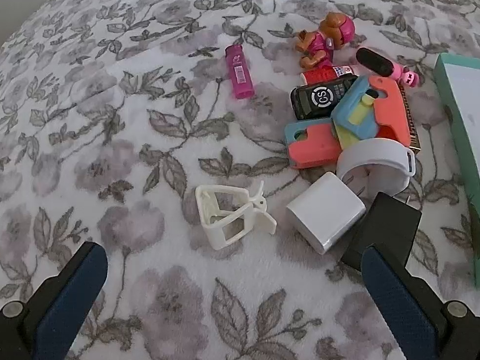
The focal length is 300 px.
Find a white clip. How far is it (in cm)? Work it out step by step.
Pixel: (248, 207)
Edge pixels: (200, 220), (266, 201)
Apparent size = sqrt((266 - 200)**2 + (220 - 201)**2) = 69 px
Real size ~ 5.4 cm
Depth = focal length * real size / apparent size = 300 * 5.4 / 69 = 23.5 cm
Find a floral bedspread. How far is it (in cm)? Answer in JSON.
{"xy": [253, 349], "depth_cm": 17.6}
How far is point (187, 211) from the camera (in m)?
0.243
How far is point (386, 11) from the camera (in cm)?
33.4
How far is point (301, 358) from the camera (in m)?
0.167
